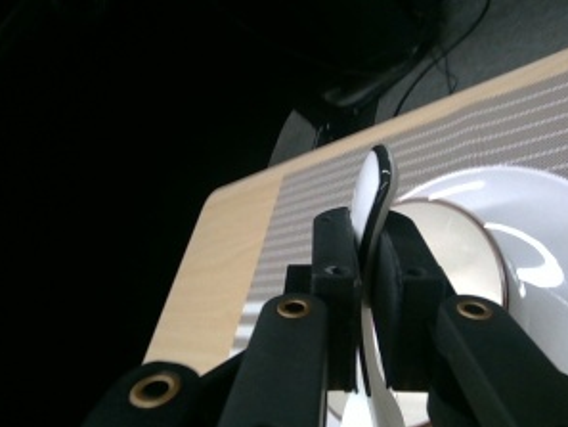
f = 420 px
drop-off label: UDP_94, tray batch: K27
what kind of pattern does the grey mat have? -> stripes
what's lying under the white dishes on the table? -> a striped placemat
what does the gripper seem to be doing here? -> it seems to be holding a spoon-like utensil over the dishes on the table.
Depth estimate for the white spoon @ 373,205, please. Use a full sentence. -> From the look of it, the white spoon @ 373,205 is 9.1 cm from the camera.
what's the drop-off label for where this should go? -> the drop-off label is UDP_94.
